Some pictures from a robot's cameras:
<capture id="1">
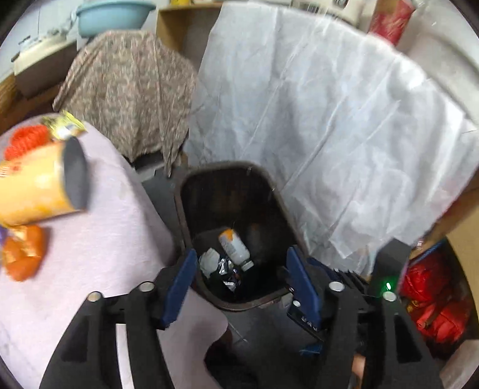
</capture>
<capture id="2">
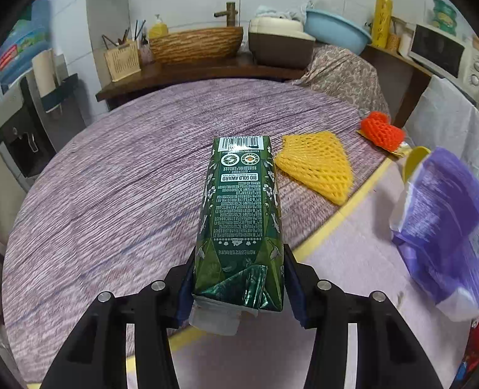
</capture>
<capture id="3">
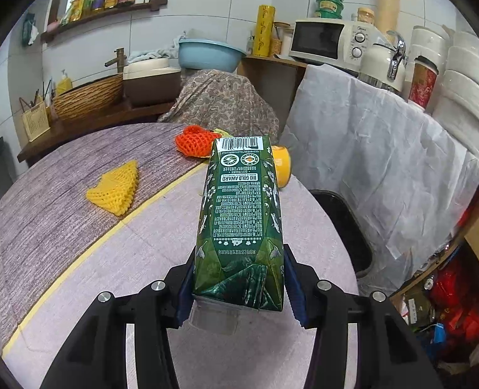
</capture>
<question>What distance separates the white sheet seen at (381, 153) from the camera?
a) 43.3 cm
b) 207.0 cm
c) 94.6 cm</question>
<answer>a</answer>
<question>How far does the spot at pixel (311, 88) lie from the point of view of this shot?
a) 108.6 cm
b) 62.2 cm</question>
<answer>b</answer>
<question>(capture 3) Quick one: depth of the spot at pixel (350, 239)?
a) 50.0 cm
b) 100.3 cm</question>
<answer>a</answer>
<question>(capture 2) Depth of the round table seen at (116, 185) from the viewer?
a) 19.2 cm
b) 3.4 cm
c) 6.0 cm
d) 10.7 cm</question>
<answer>a</answer>
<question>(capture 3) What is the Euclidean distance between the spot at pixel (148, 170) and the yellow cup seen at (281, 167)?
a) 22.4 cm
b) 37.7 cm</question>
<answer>a</answer>
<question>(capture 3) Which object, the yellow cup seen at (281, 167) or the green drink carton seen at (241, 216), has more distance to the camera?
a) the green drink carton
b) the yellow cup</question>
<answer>b</answer>
